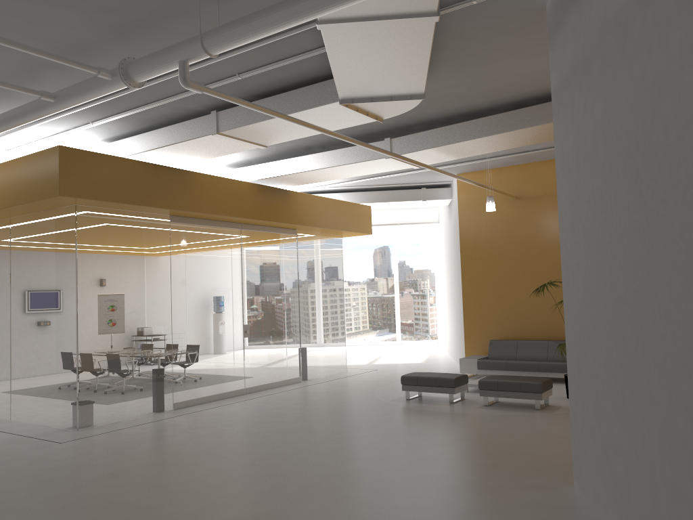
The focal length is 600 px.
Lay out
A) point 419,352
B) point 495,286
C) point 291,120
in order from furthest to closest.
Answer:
point 419,352
point 495,286
point 291,120

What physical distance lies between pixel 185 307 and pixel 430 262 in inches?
503

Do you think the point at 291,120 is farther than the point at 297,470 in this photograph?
Yes

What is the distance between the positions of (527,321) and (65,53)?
9.95m

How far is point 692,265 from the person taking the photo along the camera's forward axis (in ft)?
10.3

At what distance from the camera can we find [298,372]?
42.1 ft

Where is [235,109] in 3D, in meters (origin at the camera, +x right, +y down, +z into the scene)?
(-1.49, -2.03, 8.09)

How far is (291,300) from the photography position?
503 inches

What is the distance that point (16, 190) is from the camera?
8.75 m

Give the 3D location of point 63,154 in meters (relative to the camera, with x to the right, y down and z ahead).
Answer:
(-3.86, -1.45, 8.19)

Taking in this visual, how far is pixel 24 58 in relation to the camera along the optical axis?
21.4 feet

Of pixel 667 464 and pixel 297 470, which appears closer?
pixel 667 464

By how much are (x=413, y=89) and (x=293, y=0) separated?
245cm

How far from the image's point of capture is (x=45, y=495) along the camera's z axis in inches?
225

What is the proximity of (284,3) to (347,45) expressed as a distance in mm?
976

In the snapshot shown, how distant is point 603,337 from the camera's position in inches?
179

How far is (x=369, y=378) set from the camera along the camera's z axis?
42.6ft

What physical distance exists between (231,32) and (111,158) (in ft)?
14.9

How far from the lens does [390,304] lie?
71.3 feet

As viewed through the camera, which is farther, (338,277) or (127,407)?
(338,277)

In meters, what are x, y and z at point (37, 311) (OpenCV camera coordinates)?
(-4.79, 0.80, 9.31)

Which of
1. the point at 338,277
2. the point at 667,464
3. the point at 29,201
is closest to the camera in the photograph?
the point at 667,464

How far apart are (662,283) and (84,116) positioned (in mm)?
7870
